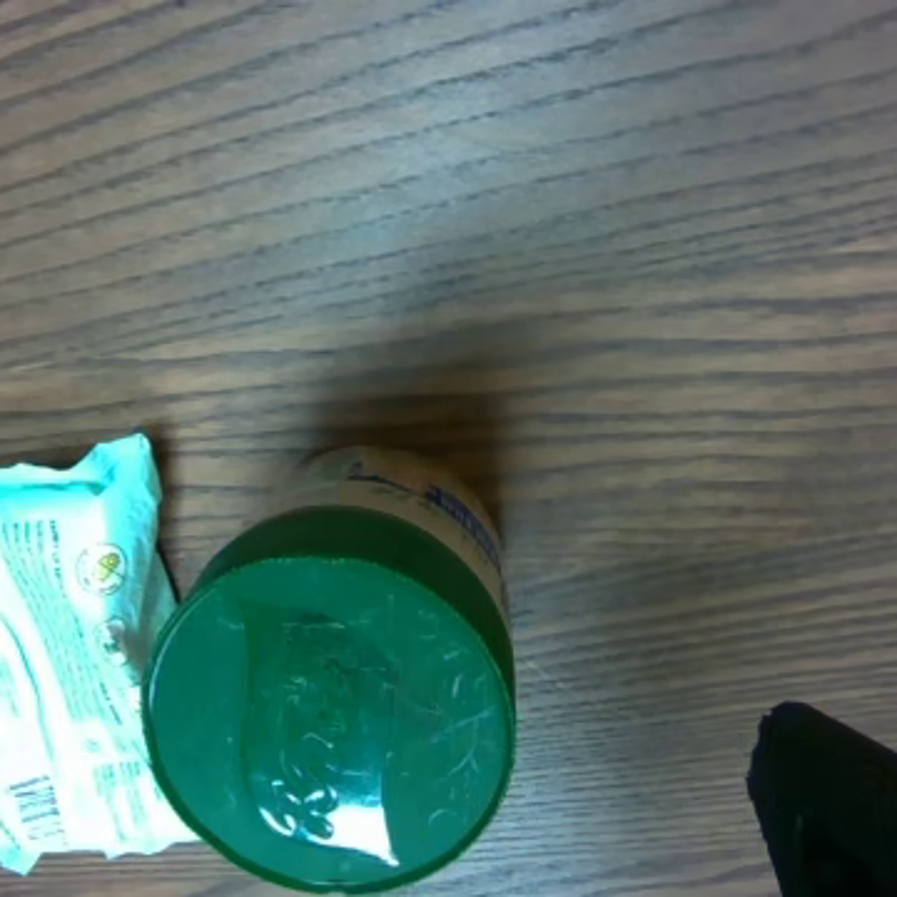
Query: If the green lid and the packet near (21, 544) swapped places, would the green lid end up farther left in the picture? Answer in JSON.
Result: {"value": "yes"}
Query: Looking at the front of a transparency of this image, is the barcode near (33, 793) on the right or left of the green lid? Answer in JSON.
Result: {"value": "left"}
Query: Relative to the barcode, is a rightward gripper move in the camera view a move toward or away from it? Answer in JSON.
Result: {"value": "away from"}
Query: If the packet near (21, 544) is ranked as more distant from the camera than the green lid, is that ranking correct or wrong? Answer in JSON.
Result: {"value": "correct"}
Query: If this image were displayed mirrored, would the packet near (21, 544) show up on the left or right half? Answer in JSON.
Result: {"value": "right"}
